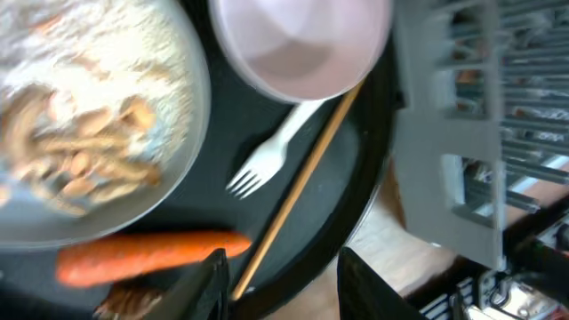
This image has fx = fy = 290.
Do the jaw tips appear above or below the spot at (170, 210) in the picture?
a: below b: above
a
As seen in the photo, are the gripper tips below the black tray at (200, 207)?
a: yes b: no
a
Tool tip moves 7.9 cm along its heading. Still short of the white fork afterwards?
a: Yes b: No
a
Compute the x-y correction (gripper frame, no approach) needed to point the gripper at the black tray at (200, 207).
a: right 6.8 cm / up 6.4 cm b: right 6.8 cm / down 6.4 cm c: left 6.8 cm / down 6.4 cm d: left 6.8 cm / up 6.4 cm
c
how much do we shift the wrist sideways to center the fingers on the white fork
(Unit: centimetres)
Left 1.5 cm.
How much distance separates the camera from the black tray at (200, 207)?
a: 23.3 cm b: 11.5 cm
a
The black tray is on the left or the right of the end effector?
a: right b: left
b
